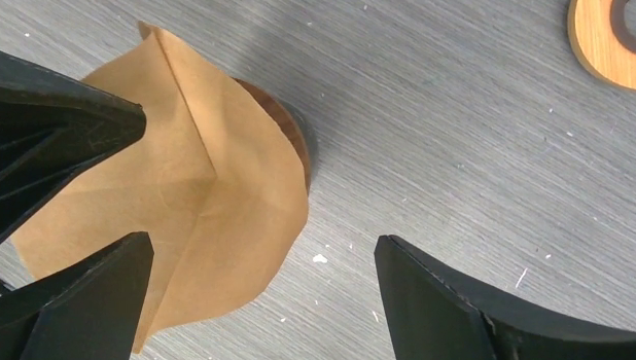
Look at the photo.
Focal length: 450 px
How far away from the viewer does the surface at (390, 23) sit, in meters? 0.339 m
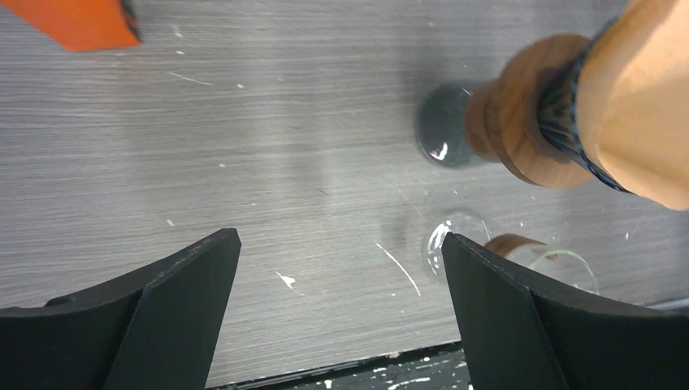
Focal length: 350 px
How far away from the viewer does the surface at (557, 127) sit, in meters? 0.194 m
